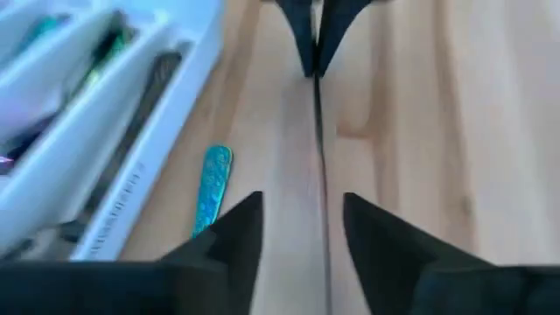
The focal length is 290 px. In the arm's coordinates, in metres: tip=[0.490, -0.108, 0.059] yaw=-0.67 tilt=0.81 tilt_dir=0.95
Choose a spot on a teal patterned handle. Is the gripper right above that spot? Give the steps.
Teal patterned handle: pixel (219, 157)
Spot straight below the gripper: (303, 239)
Error right in the picture ≈ -0.056 m
Error up in the picture ≈ 0.053 m
Picture right, in the arm's axes = (cos(yaw), sin(yaw)) = (cos(-0.67), sin(-0.67)) = (0.784, -0.621)
Picture up, in the arm's axes = (-sin(yaw), cos(yaw)) = (0.621, 0.784)
Move = error right * picture right + error up * picture up = -0.056 * (0.784, -0.621) + 0.053 * (0.621, 0.784) = (-0.011, 0.076) m
New position = tip + move = (0.490, -0.108) + (-0.011, 0.076) = (0.479, -0.032) m
Distance to move = sqrt((-0.011)^2 + 0.076^2) = 0.077 m
Lined up (within 0.02 m)? 0.077 >= 0.02, so no
